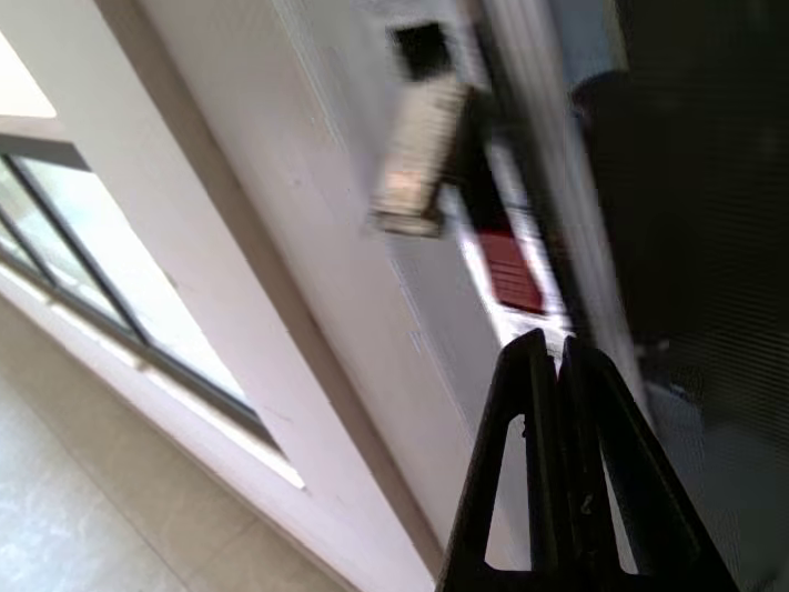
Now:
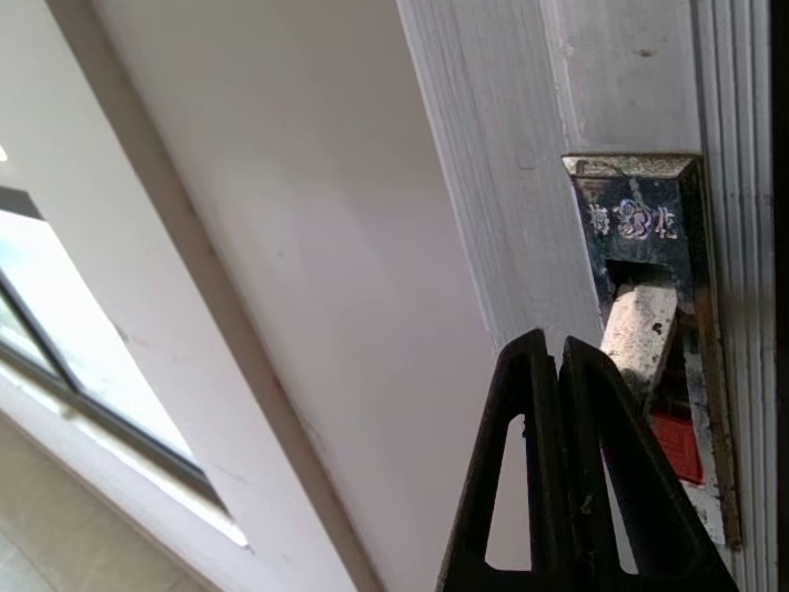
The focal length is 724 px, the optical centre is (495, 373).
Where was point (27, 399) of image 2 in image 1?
[105, 353]
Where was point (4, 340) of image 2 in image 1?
[83, 298]
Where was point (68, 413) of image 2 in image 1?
[141, 365]
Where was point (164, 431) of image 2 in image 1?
[222, 377]
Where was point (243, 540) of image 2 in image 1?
[300, 482]
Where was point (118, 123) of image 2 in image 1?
[137, 60]
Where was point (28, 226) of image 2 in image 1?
[83, 181]
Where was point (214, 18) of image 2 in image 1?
out of view
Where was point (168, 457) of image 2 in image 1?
[229, 403]
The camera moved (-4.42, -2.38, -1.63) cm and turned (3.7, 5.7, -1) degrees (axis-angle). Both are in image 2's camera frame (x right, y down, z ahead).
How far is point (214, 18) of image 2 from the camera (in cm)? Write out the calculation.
Match in image 1: out of view, so can't triangulate
Depth ≈ 52.5 cm
